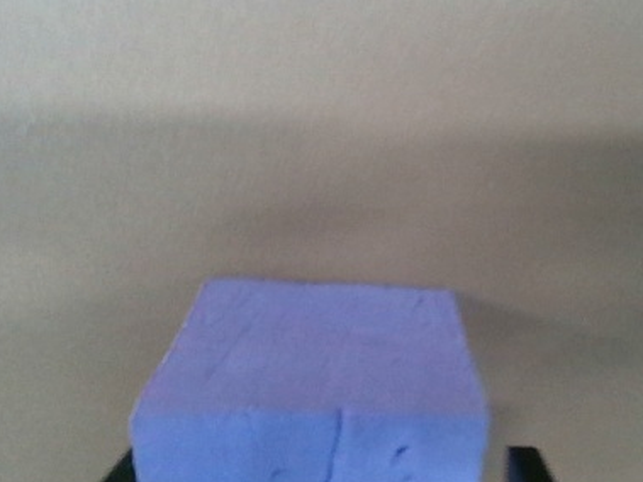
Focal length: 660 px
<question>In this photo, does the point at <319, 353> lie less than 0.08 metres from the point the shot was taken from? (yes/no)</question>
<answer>no</answer>
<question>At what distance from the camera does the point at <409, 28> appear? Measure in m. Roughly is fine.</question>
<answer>0.14 metres from the camera.</answer>
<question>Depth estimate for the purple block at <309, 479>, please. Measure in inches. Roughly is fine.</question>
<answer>Roughly 4 inches.</answer>
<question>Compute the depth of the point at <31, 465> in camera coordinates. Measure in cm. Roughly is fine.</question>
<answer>The point at <31, 465> sits about 19 centimetres away.</answer>
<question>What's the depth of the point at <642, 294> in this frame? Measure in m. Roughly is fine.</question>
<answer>I'd estimate 0.16 metres.</answer>
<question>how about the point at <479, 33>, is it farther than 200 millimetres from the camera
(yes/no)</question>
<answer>no</answer>
